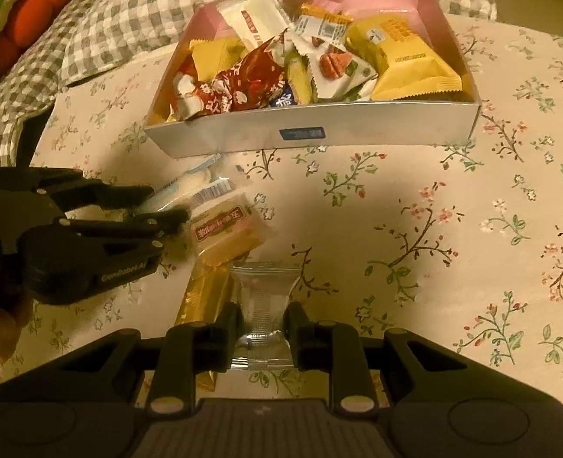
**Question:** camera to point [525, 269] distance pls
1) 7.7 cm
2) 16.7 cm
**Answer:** 2)

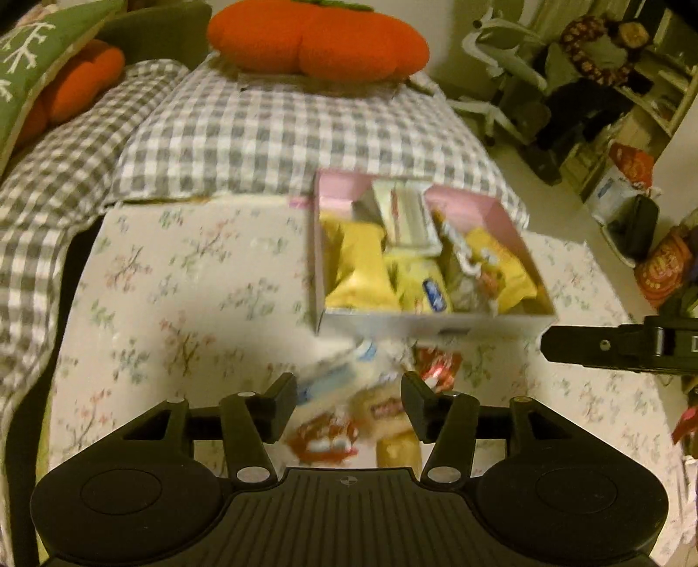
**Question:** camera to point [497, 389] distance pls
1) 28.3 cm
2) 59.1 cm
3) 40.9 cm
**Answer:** 1)

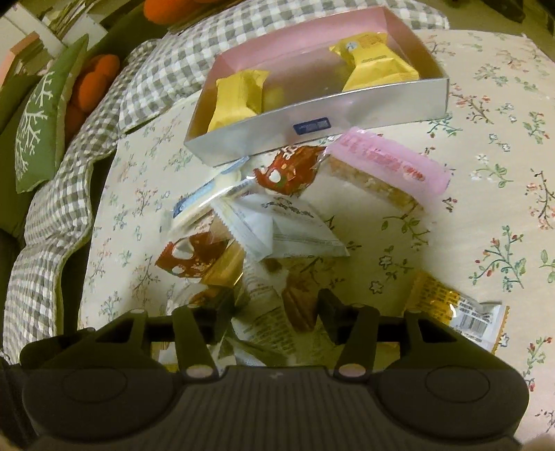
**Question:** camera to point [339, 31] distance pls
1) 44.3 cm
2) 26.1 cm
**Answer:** 2)

